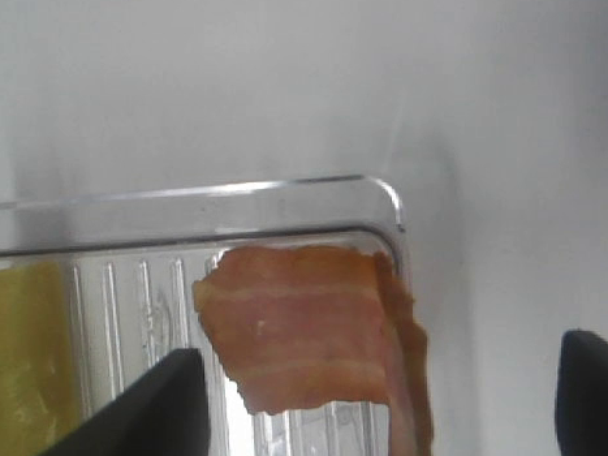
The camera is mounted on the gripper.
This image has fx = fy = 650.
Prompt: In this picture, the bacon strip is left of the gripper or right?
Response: Left.

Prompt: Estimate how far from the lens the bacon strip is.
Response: About 18.2 cm.

